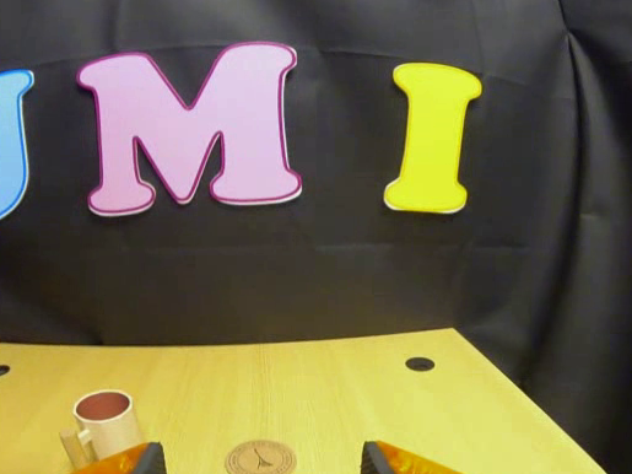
> The point at (36, 280) or the point at (410, 418): which one is nearer the camera? Use a full sentence.
Of the point at (36, 280) and the point at (410, 418), the lower depth value goes to the point at (410, 418).
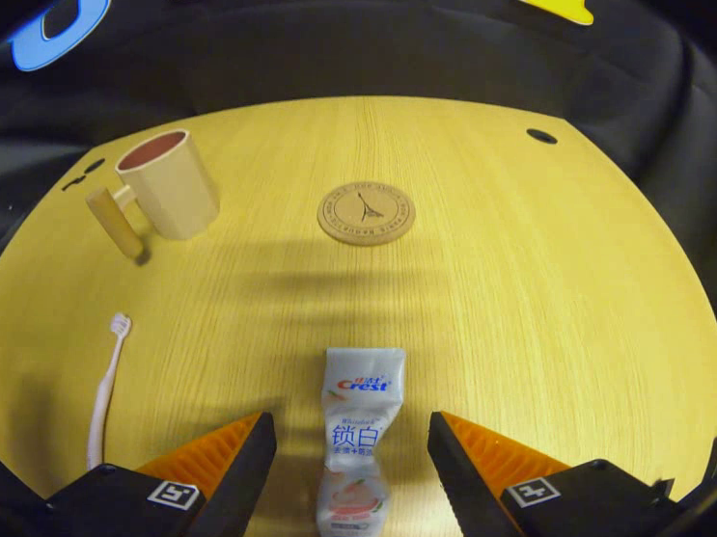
> The point at (196, 254) or the point at (353, 188): which one is nearer the camera? Use a full sentence.
Of the point at (196, 254) and the point at (353, 188), the lower depth value goes to the point at (196, 254).
